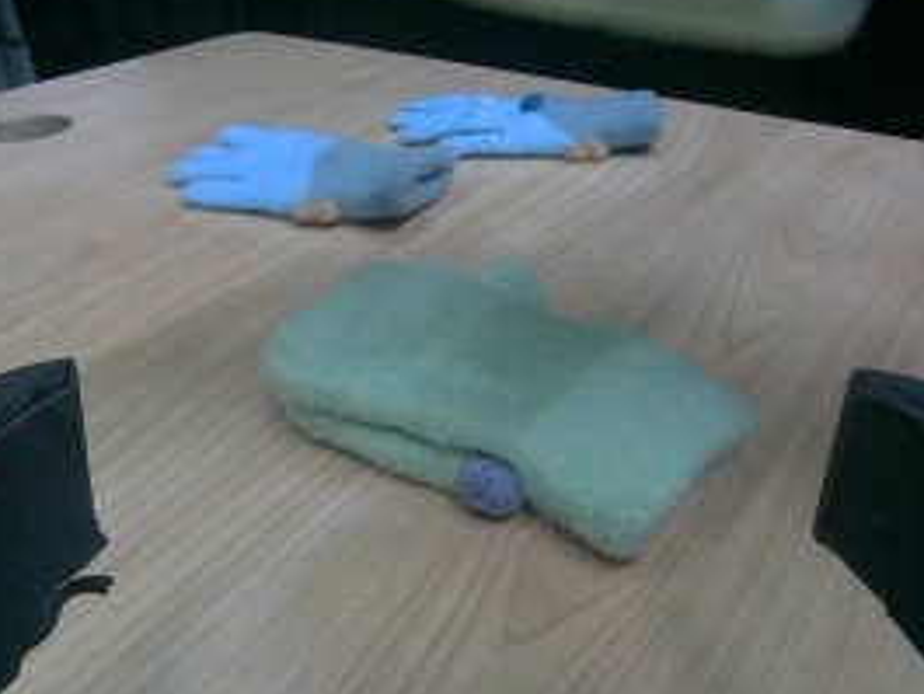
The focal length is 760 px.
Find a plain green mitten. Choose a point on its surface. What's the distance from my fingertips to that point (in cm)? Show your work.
Where the fingertips would meet: pixel (448, 417), depth ~ 11.4 cm
Plain green mitten: pixel (430, 371), depth ~ 18.9 cm
Ahead = object depth - fingertip depth = 18.9 - 11.4 = 7.5 cm
Right of the fingertips ~ 0.2 cm
Down from the fingertips ~ -0.6 cm
Distance = sqrt(ahead**2 + right**2 + down**2) = sqrt(7.5**2 + 0.2**2 + (-0.6)**2) = 7.5 cm
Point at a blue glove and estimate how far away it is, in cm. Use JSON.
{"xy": [319, 179], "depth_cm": 32.0}
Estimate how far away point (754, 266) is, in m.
0.273
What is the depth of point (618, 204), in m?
0.321
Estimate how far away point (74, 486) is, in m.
0.083
